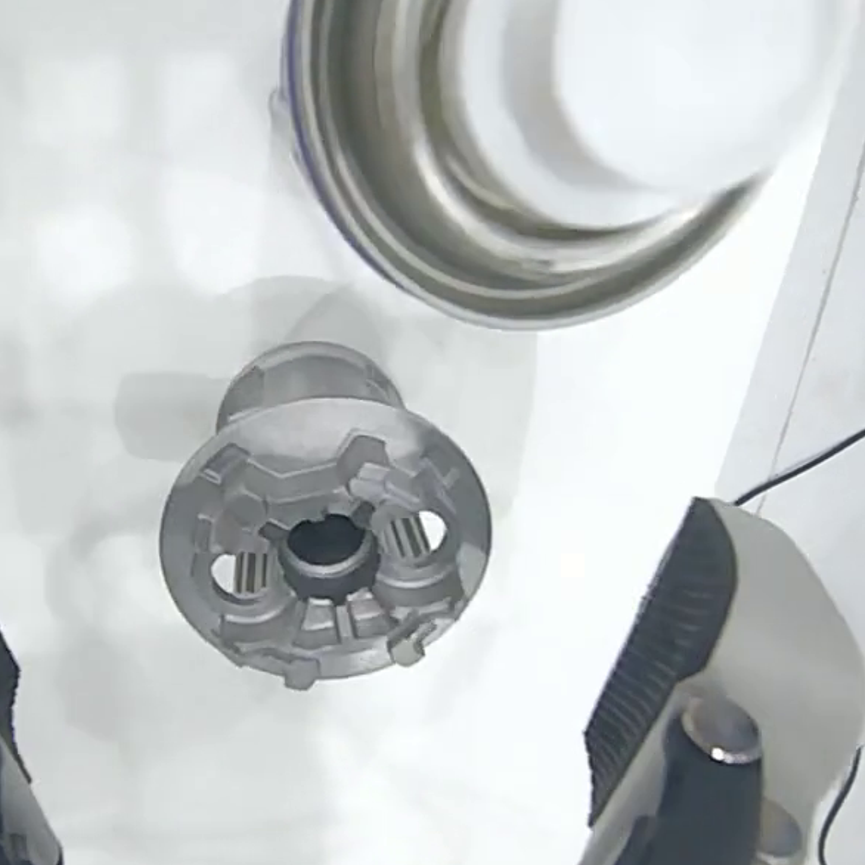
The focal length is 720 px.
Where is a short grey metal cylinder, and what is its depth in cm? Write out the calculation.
Position in the image: (355, 588)
Edges: (206, 638), (425, 420)
Span in pixels = sqrt((425 - 206)^2 + (638 - 420)^2) = 309 px
Actual span ≈ 5.5 cm
Distance from the camera = focal length * actual span / span in pixels = 720 * 5.5 / 309 = 12.8 cm
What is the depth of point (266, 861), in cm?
24.7
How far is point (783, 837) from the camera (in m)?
0.072
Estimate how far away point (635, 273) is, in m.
0.068
